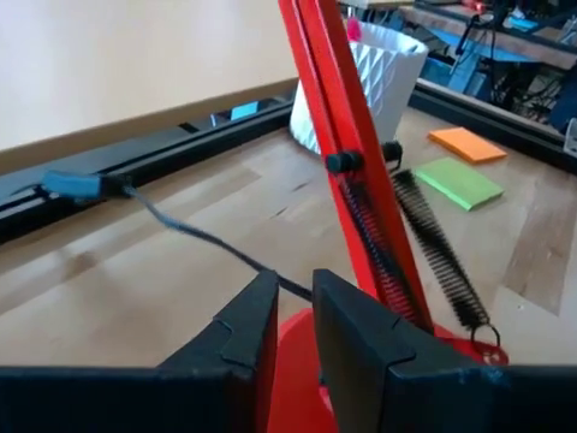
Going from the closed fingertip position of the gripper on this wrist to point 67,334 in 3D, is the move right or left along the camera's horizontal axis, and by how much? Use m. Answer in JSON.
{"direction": "left", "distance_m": 0.120}

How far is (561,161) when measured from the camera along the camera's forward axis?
54.0 centimetres

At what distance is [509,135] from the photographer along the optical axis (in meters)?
0.567

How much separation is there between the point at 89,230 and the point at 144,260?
0.050 m

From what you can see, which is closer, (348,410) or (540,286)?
(348,410)

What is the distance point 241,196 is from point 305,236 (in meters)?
0.069

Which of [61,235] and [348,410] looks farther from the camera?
[61,235]

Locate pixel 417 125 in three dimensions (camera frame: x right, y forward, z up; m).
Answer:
(0.184, 0.571, 0.130)

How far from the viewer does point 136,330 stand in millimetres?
211

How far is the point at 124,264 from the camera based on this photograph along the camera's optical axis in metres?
0.248

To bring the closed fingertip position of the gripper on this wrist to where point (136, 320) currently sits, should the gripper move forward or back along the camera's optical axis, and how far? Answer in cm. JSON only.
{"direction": "forward", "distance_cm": 10.6}

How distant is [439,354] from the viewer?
0.062 meters

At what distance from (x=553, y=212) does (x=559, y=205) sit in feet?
0.085

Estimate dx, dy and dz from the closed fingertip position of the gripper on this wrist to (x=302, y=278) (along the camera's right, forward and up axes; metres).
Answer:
(0.006, 0.164, -0.024)

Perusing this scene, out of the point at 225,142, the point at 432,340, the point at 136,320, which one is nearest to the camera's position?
the point at 432,340

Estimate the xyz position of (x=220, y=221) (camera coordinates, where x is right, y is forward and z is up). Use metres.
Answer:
(-0.054, 0.305, -0.004)

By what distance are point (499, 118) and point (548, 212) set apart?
221 mm

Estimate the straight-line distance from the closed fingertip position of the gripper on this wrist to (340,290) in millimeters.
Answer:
22

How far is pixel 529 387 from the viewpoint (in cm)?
3.6

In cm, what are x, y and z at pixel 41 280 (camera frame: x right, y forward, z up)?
(-14.7, 22.2, -3.8)

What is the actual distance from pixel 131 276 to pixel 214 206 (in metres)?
0.099

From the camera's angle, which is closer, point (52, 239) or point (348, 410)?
point (348, 410)

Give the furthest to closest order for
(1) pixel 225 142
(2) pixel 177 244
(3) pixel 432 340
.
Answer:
(1) pixel 225 142
(2) pixel 177 244
(3) pixel 432 340

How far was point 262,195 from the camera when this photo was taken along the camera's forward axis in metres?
0.348

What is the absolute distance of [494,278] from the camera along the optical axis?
32.3 centimetres

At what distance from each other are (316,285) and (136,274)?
0.591 ft

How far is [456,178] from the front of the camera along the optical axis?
1.470 ft
